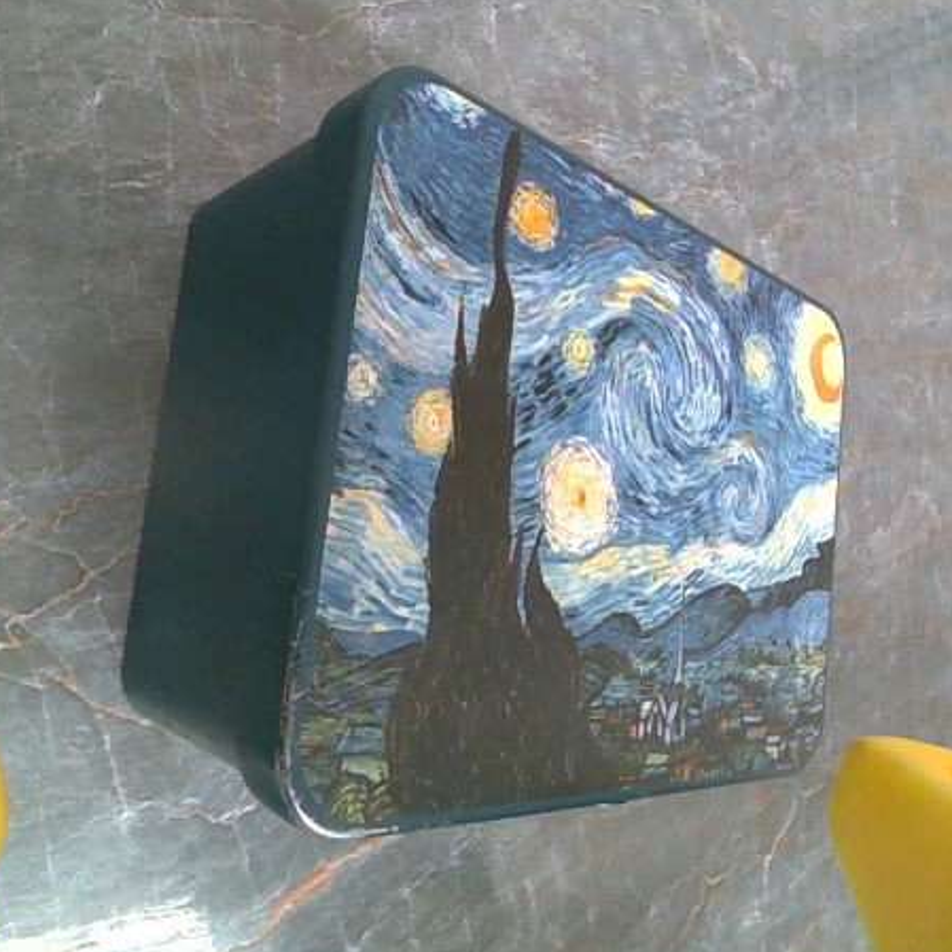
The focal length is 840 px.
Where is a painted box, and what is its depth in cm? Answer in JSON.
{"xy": [488, 558], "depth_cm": 15.0}
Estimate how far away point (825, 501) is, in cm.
23.1
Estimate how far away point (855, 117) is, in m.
0.422
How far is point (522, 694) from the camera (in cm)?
15.4
